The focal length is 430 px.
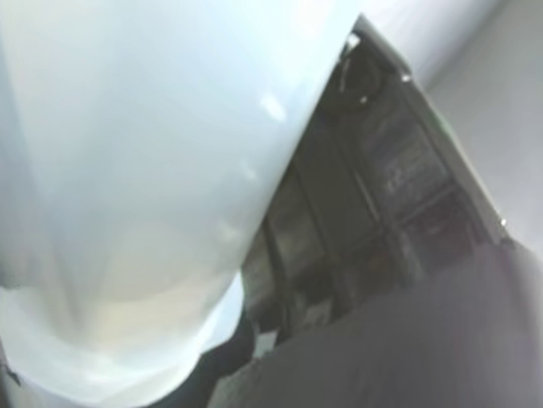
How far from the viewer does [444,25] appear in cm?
30.2

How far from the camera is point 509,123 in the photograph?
0.394 m

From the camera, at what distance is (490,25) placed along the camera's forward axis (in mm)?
370

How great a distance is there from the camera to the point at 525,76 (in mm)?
373

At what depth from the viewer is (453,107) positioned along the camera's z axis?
0.413 meters

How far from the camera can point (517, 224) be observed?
423 millimetres

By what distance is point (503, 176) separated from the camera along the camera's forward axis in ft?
1.356

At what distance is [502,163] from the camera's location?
40.9 centimetres

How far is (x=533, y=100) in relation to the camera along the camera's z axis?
377mm
